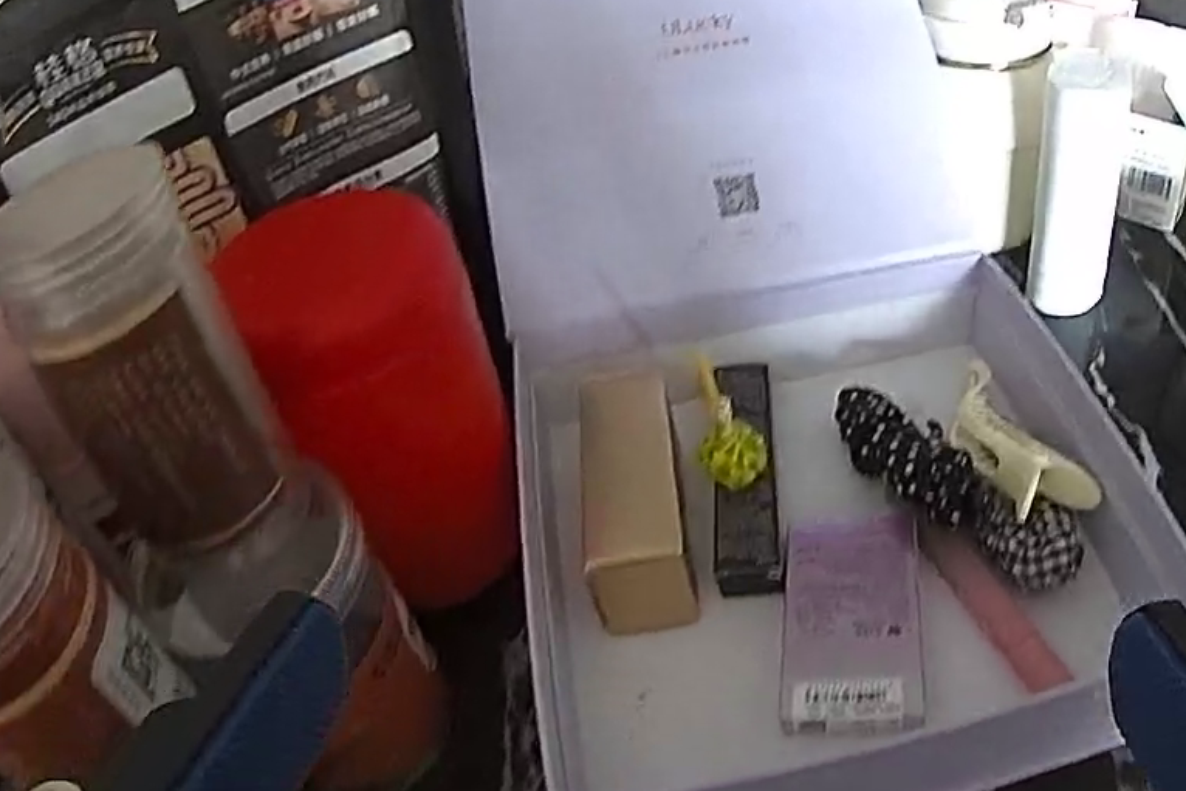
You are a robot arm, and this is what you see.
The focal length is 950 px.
Q1. To get to the white tube at <1081, 195>, what vertical direction in the photo does the pink strip at <996, 624> need to move in?
A1. Up

Q2. Compared to the red canister at <361, 381>, which way vertically is the pink strip at <996, 624> in the image, down or up?
A2. Down

Q3. Up or down: where is the pink strip at <996, 624> in the image relative to the black dotted scrunchie at <918, 466>?
A3. Down

